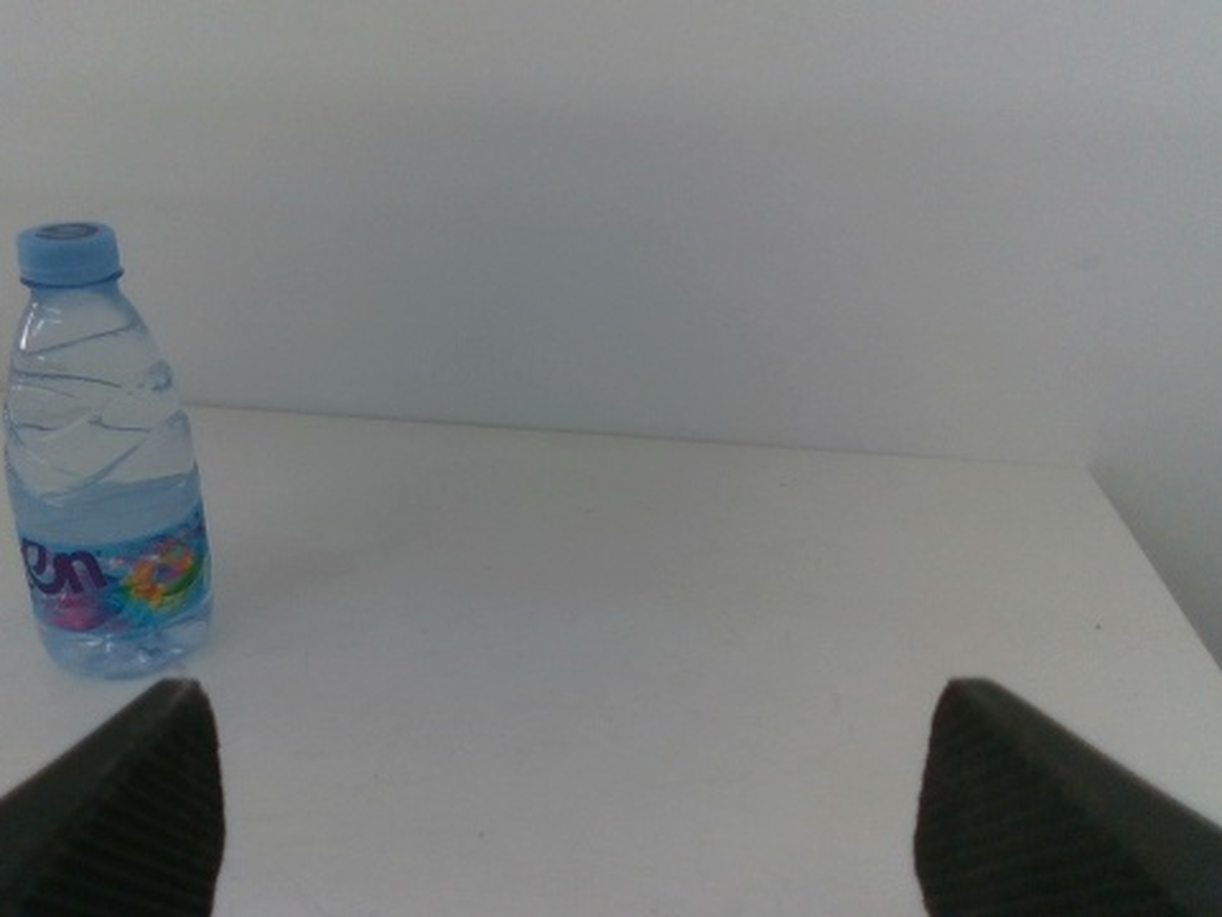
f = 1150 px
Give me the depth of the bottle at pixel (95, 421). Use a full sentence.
From the lens, the bottle at pixel (95, 421) is about 39.6 centimetres away.
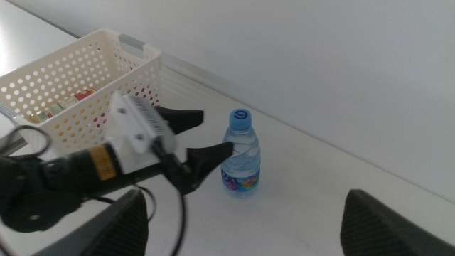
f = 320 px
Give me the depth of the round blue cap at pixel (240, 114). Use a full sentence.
From the lens, the round blue cap at pixel (240, 114) is about 44.9 centimetres away.
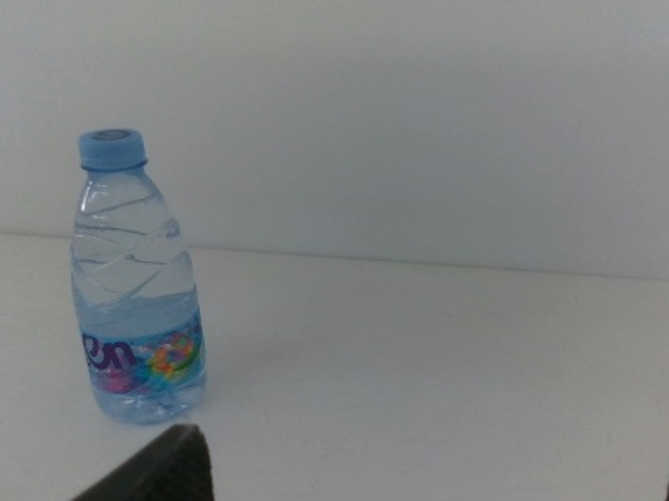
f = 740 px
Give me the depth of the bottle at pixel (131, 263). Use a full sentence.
From the lens, the bottle at pixel (131, 263) is about 39.8 centimetres away.
